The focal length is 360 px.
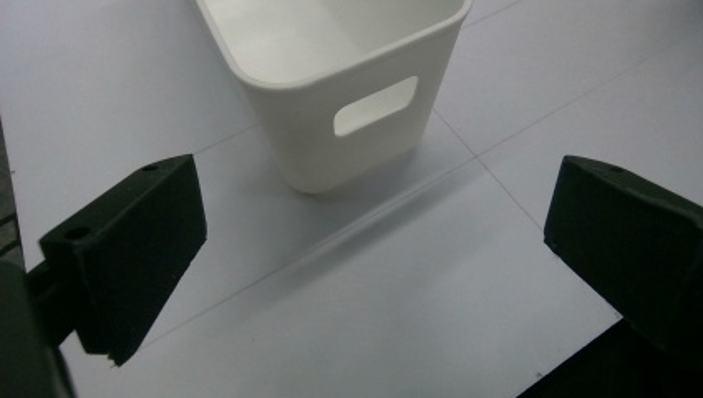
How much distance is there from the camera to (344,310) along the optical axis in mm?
179

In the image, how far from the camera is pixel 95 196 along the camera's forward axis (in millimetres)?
213

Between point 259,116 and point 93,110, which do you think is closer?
point 259,116

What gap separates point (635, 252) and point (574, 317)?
0.134 meters

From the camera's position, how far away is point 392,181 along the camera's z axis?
8.27 inches

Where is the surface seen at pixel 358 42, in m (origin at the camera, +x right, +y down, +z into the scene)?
(0.005, -0.112, 0.256)

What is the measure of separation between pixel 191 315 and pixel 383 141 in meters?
0.132

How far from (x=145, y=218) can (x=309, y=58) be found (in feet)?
0.687

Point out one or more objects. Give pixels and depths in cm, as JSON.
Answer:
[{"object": "white bin", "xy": [340, 75], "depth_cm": 12.6}]

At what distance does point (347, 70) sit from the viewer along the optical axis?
4.95 inches

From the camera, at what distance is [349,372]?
167 mm

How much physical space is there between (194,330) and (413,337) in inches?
4.23

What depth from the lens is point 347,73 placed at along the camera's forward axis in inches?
5.01

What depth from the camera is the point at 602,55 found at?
0.807 ft

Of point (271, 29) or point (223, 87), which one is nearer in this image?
point (223, 87)

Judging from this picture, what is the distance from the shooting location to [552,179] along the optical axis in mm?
207

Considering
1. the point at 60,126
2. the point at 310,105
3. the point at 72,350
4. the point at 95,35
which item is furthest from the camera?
the point at 95,35

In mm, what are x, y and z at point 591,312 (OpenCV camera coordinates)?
(117, 55, 175)
